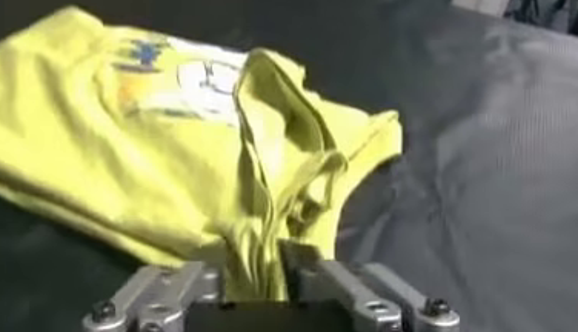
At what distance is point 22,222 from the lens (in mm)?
302

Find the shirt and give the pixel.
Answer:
[149,120]

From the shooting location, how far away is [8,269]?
0.905 feet

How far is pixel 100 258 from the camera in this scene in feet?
0.954

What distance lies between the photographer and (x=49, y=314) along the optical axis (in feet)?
0.854

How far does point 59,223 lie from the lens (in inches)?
11.94
